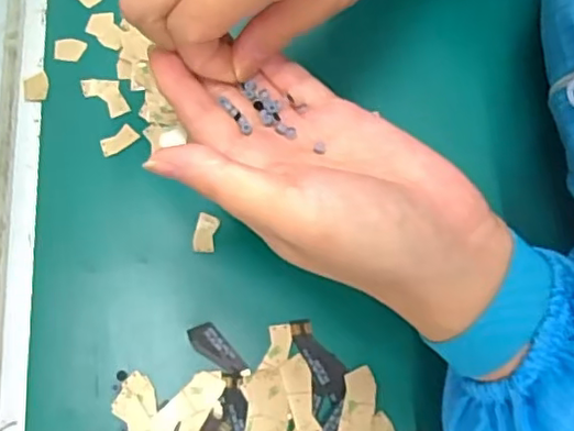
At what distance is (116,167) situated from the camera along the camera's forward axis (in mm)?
349

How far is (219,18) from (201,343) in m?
0.159

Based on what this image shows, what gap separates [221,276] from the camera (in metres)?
0.339

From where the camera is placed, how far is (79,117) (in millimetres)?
353

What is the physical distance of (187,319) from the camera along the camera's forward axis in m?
0.331

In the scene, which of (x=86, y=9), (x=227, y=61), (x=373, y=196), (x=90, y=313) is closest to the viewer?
(x=373, y=196)

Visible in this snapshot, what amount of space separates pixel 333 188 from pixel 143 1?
0.363 feet

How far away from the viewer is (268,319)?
0.336 metres

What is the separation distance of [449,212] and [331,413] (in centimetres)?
12.1

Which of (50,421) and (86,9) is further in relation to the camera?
(86,9)

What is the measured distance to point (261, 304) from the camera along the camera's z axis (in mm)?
338

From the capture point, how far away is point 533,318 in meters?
0.266

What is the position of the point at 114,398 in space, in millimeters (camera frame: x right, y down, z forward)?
(-81, 85, 315)

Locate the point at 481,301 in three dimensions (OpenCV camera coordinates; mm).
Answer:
(70, 31, 257)

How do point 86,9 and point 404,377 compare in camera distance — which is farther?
point 86,9

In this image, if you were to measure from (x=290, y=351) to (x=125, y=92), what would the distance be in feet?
0.538

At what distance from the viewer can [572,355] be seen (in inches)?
10.10

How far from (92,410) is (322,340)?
114 millimetres

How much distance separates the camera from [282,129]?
28.8 centimetres

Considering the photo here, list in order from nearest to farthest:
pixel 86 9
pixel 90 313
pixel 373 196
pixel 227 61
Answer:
pixel 373 196 → pixel 227 61 → pixel 90 313 → pixel 86 9

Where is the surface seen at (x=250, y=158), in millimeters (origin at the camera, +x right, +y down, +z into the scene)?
(-15, -24, 269)

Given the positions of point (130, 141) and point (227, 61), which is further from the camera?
point (130, 141)
